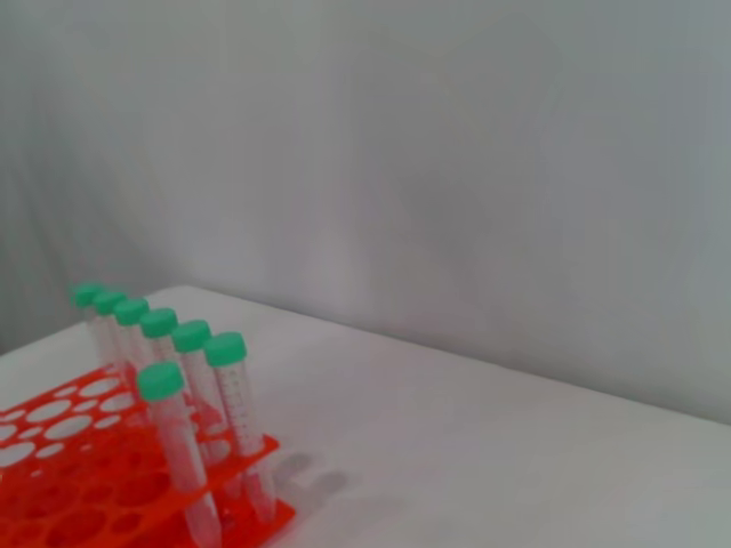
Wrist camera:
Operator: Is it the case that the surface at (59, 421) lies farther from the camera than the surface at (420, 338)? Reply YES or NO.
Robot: NO
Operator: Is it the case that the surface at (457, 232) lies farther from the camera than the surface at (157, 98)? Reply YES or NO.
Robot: NO
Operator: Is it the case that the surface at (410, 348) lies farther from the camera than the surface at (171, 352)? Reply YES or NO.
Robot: YES
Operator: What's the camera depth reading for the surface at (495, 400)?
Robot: 48.7 centimeters
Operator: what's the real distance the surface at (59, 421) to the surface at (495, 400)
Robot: 29.0 centimeters
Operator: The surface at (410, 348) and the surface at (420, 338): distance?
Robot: 1.8 centimeters
